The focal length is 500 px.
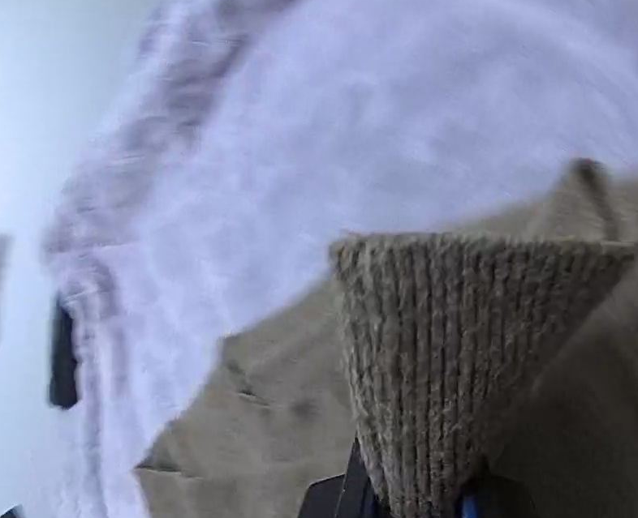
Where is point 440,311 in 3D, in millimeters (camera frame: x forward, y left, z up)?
(78, -19, -8)

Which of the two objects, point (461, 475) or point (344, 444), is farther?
point (344, 444)

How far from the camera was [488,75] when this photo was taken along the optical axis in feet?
0.704

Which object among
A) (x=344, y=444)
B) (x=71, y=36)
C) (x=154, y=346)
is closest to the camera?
(x=344, y=444)

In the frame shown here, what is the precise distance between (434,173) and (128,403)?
40.8 centimetres

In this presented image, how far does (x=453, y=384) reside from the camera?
0.080 meters

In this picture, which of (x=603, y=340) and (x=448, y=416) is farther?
(x=603, y=340)

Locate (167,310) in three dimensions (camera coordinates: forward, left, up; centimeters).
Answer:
(45.0, 14.2, -4.4)

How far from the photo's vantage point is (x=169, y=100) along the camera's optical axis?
546 millimetres

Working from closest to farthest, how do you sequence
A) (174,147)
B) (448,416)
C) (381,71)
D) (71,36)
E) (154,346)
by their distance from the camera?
(448,416)
(381,71)
(154,346)
(174,147)
(71,36)

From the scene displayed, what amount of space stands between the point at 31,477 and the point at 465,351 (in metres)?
1.660

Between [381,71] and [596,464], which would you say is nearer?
[596,464]

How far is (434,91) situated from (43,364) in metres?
1.618

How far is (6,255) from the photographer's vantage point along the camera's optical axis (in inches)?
60.17

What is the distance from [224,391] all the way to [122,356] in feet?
0.869

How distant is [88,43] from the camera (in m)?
2.069

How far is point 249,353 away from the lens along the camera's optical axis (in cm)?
30.4

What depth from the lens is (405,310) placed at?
0.079 meters

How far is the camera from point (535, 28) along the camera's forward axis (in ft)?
0.658

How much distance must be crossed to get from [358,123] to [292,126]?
8.0cm

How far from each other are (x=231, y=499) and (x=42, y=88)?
213.3cm

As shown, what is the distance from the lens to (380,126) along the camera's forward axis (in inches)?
10.43

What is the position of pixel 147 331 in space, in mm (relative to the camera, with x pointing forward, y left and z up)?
(479, 174, -68)
